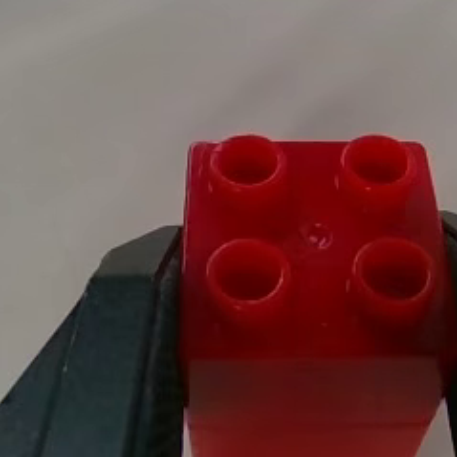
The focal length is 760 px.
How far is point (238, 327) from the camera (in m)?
0.080
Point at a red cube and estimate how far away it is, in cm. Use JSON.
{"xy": [318, 318], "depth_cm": 8.0}
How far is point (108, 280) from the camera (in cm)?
7.5
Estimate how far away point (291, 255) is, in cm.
8.5
